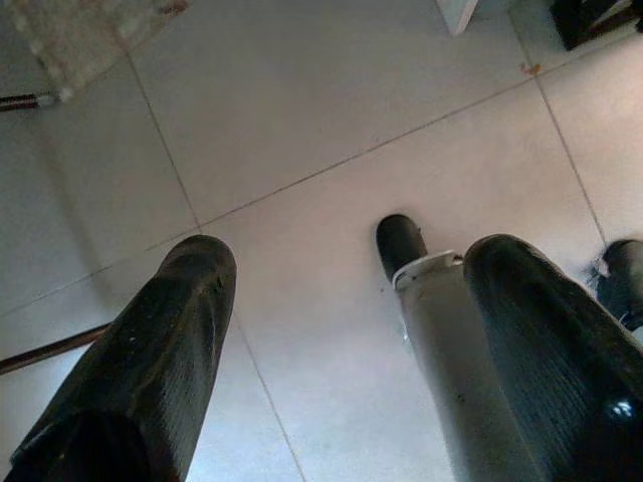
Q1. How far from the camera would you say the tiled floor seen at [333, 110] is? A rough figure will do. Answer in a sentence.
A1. The tiled floor seen at [333, 110] sits 63 centimeters from the camera.

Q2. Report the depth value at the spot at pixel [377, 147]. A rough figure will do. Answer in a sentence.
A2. The distance between the lens and the spot at pixel [377, 147] is 62 centimeters.

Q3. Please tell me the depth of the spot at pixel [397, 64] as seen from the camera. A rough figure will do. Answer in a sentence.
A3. The spot at pixel [397, 64] lies at roughly 61 centimeters from the camera.

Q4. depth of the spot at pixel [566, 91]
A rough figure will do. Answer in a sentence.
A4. The camera depth at the spot at pixel [566, 91] is 58 centimeters.

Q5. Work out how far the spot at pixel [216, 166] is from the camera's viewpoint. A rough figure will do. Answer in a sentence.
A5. The spot at pixel [216, 166] has a depth from the camera of 66 centimeters.

